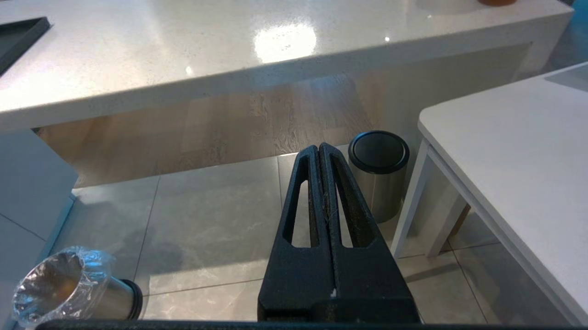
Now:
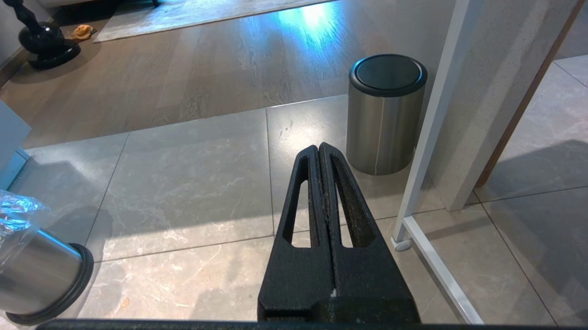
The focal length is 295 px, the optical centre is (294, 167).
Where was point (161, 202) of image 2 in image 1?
[193, 244]
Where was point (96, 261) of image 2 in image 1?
[145, 295]
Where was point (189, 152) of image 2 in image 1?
[213, 197]
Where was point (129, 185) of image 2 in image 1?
[165, 227]
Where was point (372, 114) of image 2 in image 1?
[366, 182]
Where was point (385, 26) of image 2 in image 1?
[380, 75]
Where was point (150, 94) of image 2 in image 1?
[175, 138]
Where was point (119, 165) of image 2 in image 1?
[154, 208]
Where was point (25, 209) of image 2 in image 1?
[101, 262]
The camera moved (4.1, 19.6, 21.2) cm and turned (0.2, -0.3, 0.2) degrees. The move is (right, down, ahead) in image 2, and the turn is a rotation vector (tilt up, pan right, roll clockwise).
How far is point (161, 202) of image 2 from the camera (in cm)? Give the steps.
Match in image 1: (193, 244)
Lens distortion: small
With the camera's turn undone = (193, 244) rotated by (-0.2, 0.3, -0.2) degrees = (195, 245)
Parallax in y = 245 - 202 = 43 px
Pixels from centre = 245 - 167 = 78 px
Depth = (focal length · move down - pixels from centre · move ahead) / parallax = (295 · 19.6 - 78 · 21.2) / 43 = (5782 - 1653.6) / 43 = 4128.4 / 43 = 96.0 cm
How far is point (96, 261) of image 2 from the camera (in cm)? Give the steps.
Match in image 1: (145, 295)
Lens distortion: small
With the camera's turn undone = (145, 295) rotated by (-0.2, 0.3, -0.2) degrees = (147, 296)
Parallax in x = 147 - 96 = 51 px
Pixels from centre = 147 - 294 = -147 px
Depth = (focal length · move right - pixels from centre · move ahead) / parallax = (295 · 4.1 - (-147) · 21.2) / 51 = (1209.5 - (-3116.4)) / 51 = 4325.9 / 51 = 84.8 cm
